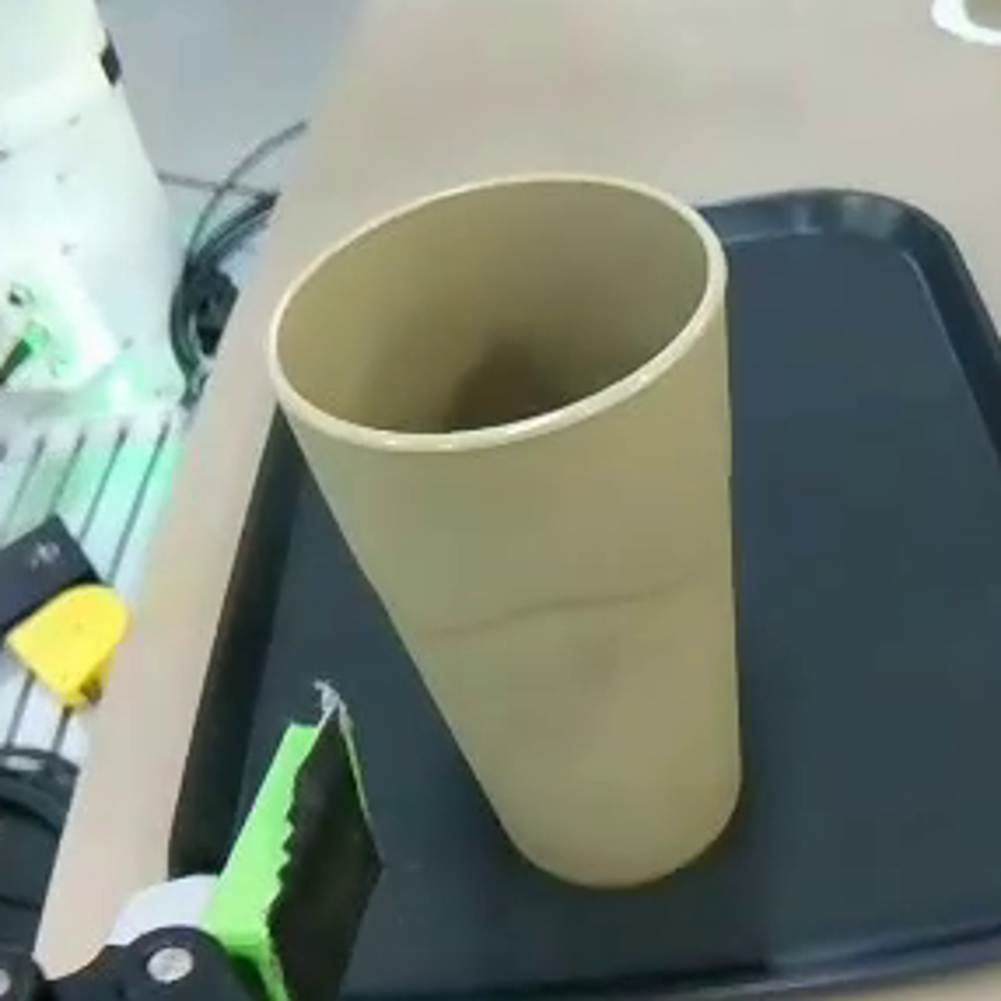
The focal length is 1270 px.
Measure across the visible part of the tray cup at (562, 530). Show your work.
Actual span ≈ 7.3 cm
Edges: (349, 536), (731, 526)
Span in the image = √((731 − 349)² + (536 − 526)²) = 382 px
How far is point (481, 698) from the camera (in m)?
0.25
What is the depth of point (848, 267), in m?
0.51
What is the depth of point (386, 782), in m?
0.34
